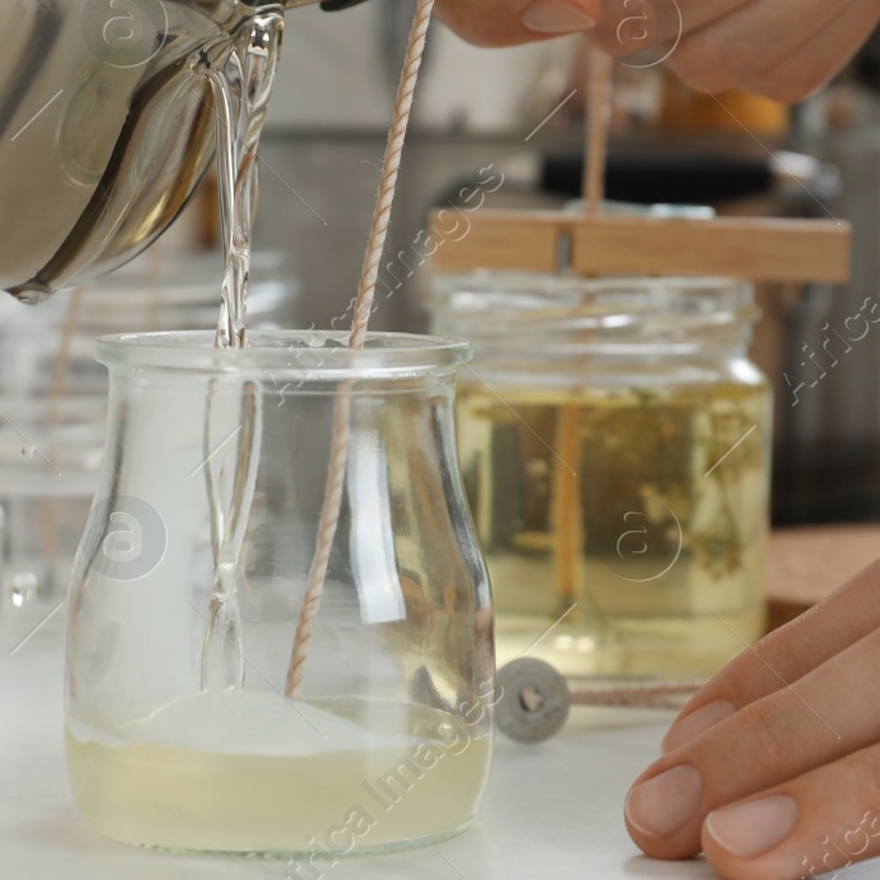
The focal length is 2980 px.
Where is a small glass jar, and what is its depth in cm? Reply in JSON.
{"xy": [244, 594], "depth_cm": 51.2}
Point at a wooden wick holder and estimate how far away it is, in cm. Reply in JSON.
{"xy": [639, 244], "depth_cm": 66.6}
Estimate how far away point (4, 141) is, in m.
0.53
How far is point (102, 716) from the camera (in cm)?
51.5
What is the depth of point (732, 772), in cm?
51.9
